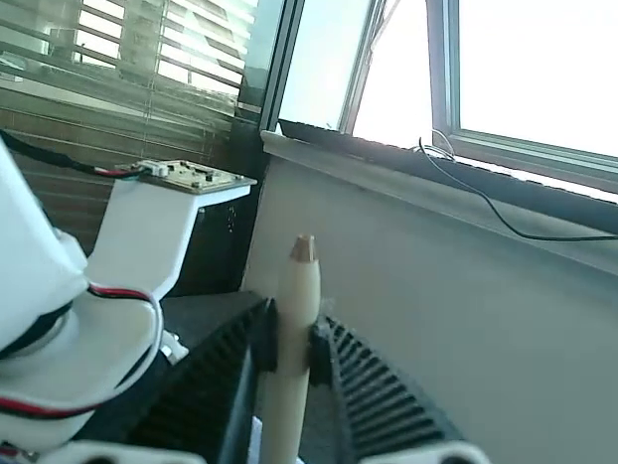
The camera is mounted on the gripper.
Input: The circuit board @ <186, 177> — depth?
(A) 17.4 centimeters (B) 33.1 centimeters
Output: A
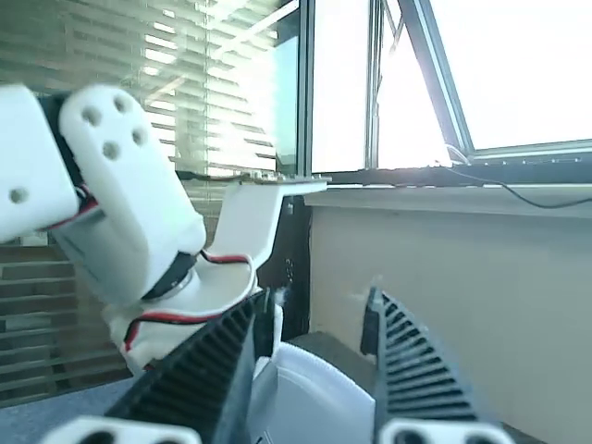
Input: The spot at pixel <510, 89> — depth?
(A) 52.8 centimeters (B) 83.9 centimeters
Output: B
